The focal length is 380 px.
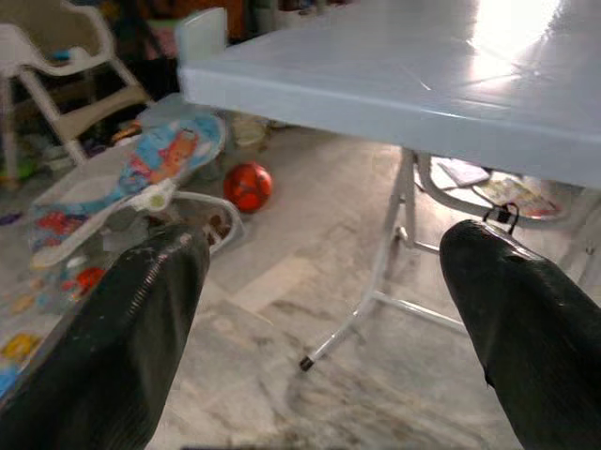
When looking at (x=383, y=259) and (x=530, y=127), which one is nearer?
(x=530, y=127)

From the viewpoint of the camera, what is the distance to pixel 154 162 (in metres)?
1.27

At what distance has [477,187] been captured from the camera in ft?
4.59

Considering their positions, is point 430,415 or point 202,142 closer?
point 430,415

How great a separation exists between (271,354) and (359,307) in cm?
25.2

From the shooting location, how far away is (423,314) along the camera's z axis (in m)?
0.99

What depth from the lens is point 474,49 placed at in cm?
45.9

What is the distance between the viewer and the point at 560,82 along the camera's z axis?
13.72 inches

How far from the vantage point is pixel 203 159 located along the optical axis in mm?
1121

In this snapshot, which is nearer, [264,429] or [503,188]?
[264,429]

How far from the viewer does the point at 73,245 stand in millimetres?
984

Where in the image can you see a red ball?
(248, 187)

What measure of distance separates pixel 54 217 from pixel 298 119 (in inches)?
42.07

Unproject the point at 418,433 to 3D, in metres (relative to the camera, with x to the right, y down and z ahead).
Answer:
(0.239, 0.445, 0.806)

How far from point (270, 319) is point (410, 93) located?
0.81 metres

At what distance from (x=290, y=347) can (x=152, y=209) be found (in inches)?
20.09

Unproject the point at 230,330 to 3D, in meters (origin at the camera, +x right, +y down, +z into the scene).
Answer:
(-0.197, 0.282, 1.011)

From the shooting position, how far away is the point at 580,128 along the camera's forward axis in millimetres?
270
